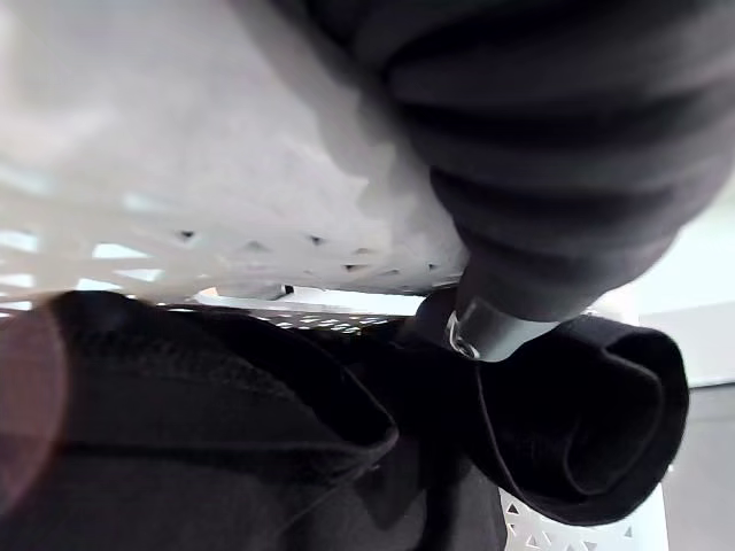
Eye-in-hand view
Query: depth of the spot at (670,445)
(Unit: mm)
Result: 140 mm
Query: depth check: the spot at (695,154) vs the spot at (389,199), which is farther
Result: the spot at (389,199)
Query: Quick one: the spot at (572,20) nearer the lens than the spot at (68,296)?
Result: yes
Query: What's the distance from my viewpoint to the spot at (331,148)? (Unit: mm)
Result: 53 mm
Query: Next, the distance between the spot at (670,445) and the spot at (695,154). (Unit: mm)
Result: 148 mm
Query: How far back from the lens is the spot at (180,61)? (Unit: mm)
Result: 36 mm
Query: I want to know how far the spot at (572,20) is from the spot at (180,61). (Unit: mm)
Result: 40 mm
